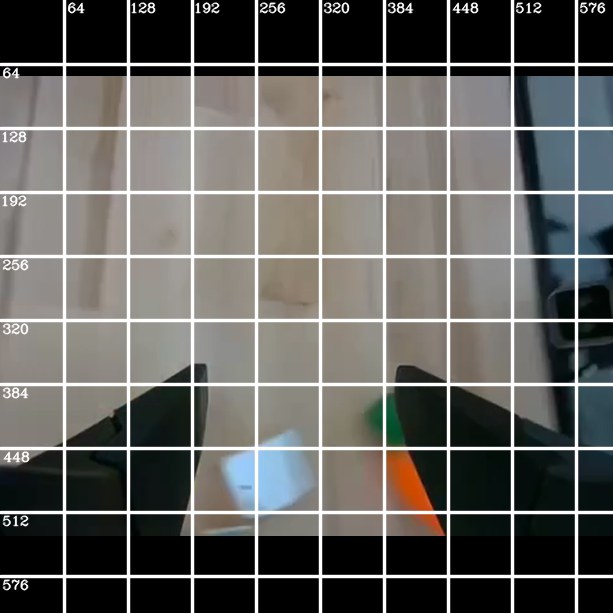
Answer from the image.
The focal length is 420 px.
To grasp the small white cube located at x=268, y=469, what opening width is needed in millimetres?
Roughly 56 mm.

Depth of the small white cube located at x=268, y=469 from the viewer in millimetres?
Close to 270 mm.

